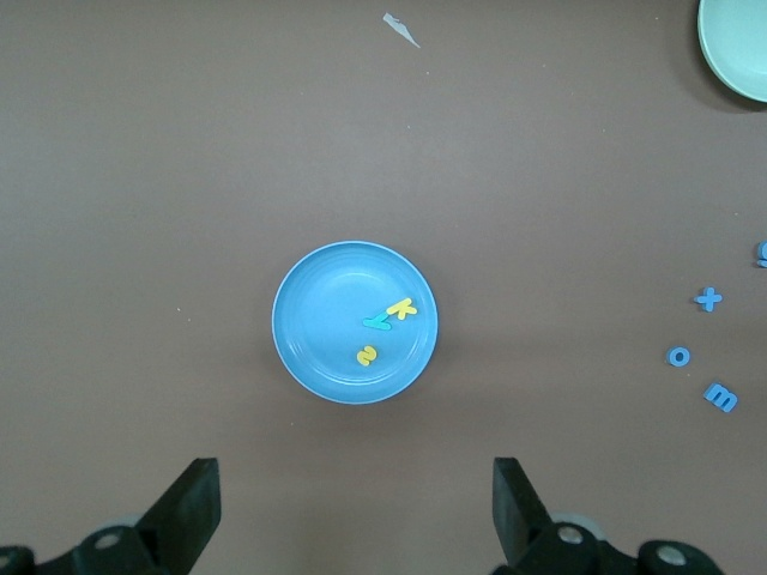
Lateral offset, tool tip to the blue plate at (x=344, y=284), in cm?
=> left 4 centimeters
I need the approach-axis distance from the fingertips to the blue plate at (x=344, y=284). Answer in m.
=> 0.41 meters
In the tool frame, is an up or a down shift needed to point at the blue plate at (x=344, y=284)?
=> up
